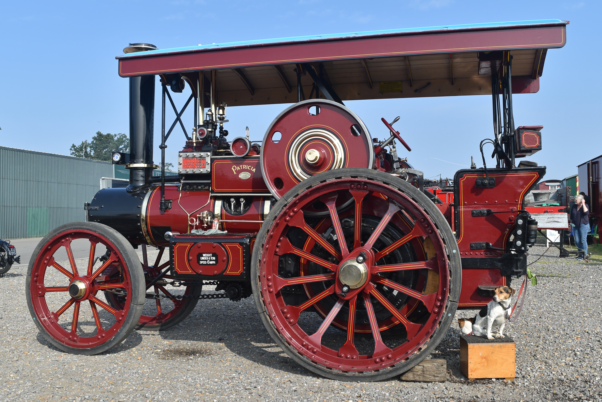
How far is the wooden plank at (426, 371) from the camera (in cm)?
315.0
